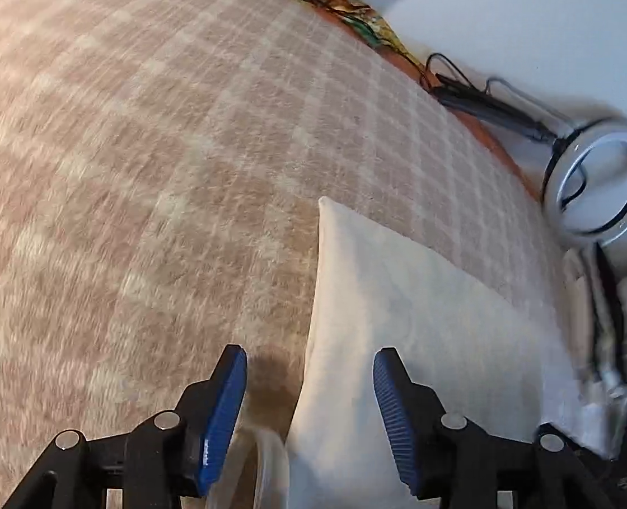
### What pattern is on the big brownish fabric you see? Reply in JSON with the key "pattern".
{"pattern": "checked"}

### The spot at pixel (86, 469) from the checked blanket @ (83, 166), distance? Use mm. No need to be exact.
122 mm

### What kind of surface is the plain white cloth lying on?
A fabric-covered surface

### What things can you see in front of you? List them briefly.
Cloths, gripper fingers, a ring-shaped object, cables

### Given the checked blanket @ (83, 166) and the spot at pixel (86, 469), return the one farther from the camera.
the checked blanket @ (83, 166)

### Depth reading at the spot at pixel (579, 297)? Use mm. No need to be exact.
427 mm

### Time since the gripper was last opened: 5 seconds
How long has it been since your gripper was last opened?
5 seconds

